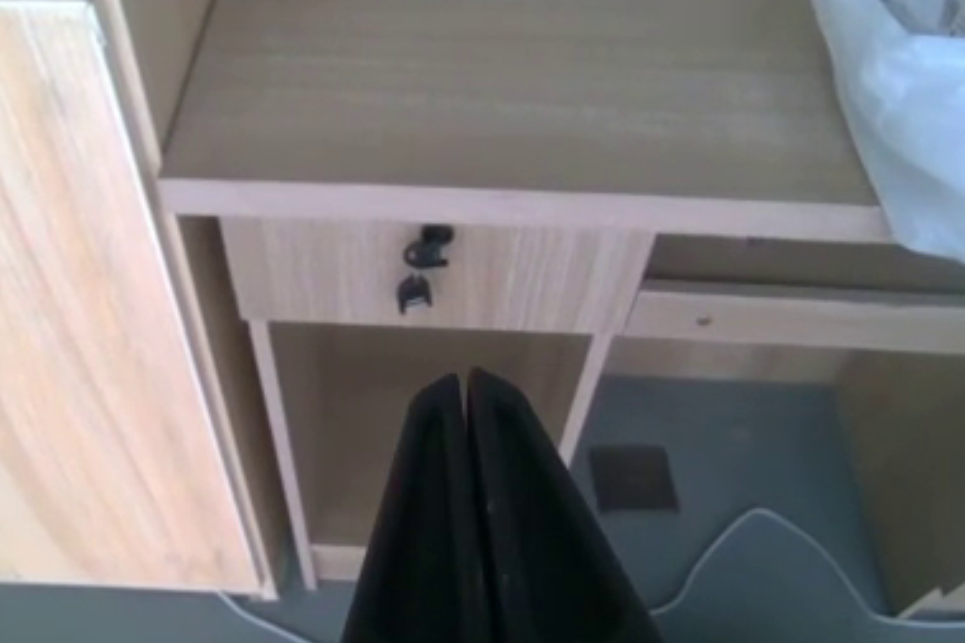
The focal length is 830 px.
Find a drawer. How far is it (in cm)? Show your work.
Position in the image: (542, 280)
Opposite edges: (233, 268), (639, 283)
Size in pixels = √((639 − 233)² + (283 − 268)²) = 406 px
Physical size ≈ 28.9 cm
Depth = focal length × physical size / size in pixels = 830 × 28.9 / 406 = 59.1 cm
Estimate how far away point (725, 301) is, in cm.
60.2
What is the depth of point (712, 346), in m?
1.258
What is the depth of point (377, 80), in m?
0.564
